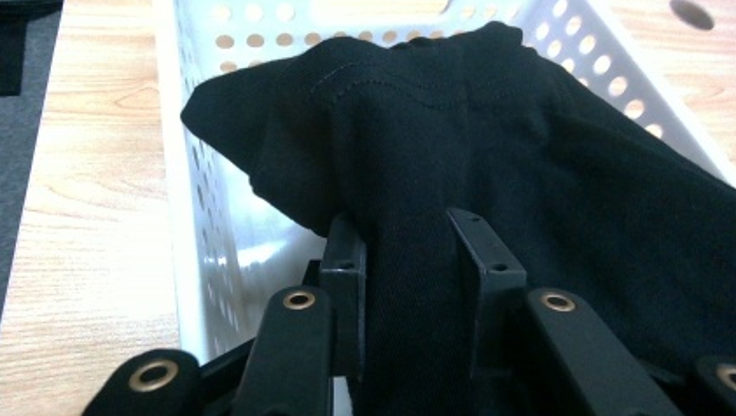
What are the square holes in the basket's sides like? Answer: The holes in the basket's sides are rounded, not square.
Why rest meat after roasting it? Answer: Resting lets the juices settle, so less runs out when the meat is cut.
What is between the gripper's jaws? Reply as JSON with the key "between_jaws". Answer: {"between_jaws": "dark fabric"}
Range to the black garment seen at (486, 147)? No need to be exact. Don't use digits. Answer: Fourteen centimetres
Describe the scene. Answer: A black gripper reaches in from the bottom of the view, with a piece of dark, stitched cloth between its jaws. The cloth lies in and over a white plastic basket with round holes in its sides. The basket sits on a light surface with a wood-grain pattern, and a bit of grey floor shows at the left.
